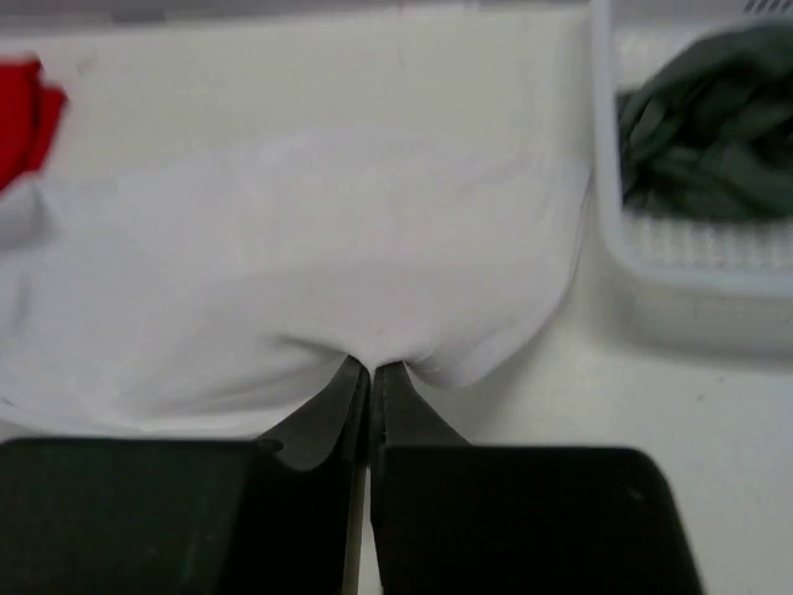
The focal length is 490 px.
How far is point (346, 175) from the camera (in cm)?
44.3
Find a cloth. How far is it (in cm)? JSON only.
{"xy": [706, 130], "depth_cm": 36.3}
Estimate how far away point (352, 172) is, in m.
0.44
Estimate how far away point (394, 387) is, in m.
0.11
